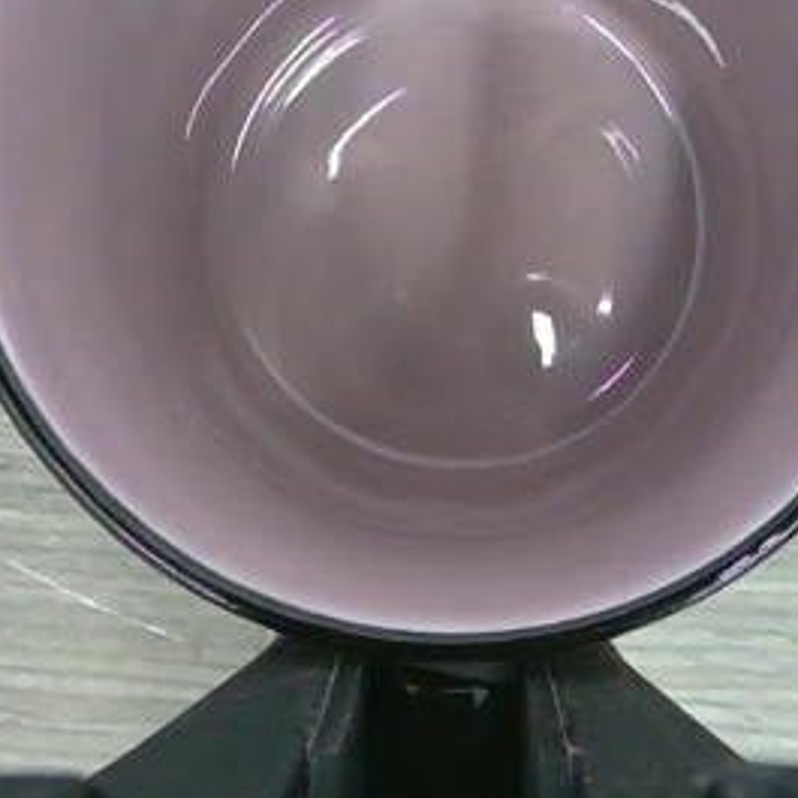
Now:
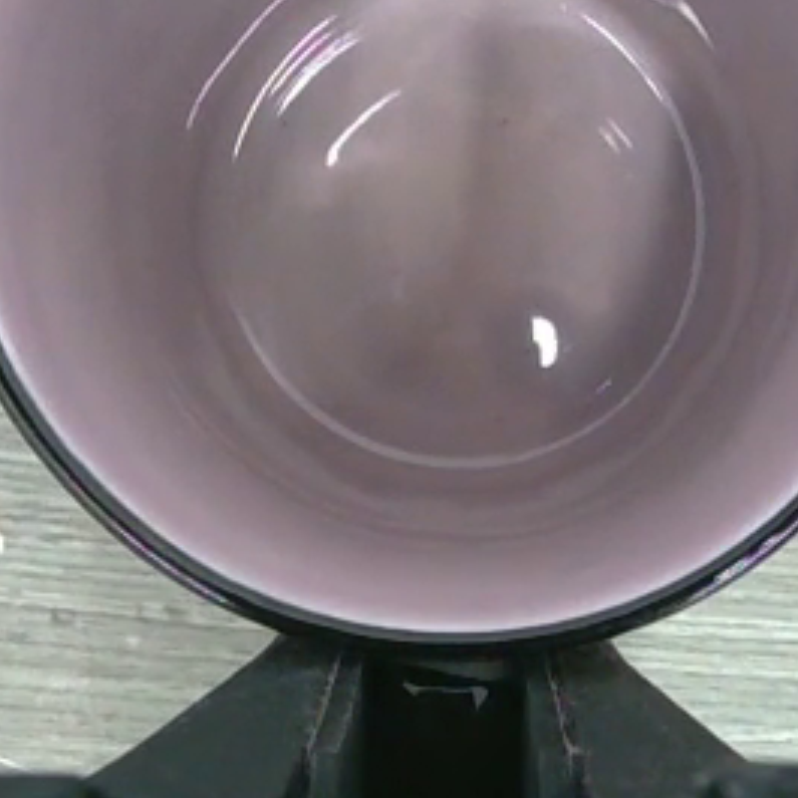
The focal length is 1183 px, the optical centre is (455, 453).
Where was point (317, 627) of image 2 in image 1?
on the gripper
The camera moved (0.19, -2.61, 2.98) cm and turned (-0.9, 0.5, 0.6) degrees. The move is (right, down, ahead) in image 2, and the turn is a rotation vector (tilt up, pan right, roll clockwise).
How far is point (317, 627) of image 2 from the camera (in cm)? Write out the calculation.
In image 1: it moves with the camera, so can't triangulate
Depth by eye ~ 10.1 cm
